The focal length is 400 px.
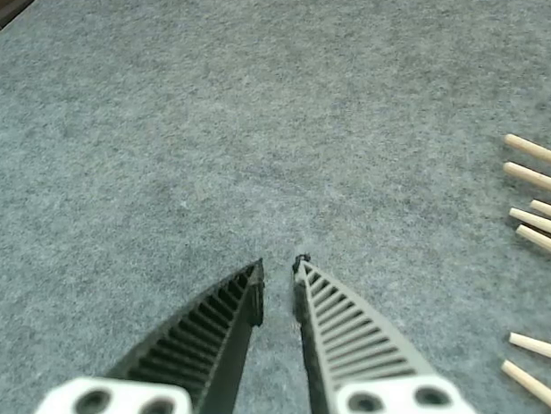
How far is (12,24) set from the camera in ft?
1.318

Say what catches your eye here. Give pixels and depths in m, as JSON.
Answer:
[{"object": "grey table", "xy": [257, 102], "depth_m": 0.273}]

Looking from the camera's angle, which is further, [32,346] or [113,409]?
[32,346]

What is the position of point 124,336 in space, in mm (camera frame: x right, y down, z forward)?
(-73, 63, 197)

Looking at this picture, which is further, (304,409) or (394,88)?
(394,88)

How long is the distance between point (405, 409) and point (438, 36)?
0.889ft

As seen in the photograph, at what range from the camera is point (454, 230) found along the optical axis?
0.196 m

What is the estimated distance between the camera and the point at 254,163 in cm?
24.3

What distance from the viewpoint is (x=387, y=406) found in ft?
0.235

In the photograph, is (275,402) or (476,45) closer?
(275,402)

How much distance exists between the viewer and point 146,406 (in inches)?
2.84

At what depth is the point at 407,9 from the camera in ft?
0.986

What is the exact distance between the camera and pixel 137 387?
0.076 m

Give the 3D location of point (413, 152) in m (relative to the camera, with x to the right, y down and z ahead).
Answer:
(0.077, -0.030, 0.226)

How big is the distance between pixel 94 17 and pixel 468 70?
331 millimetres

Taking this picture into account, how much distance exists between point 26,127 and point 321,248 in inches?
9.69

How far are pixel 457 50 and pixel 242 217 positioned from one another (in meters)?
0.180

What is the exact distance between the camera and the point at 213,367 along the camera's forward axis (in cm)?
8.9
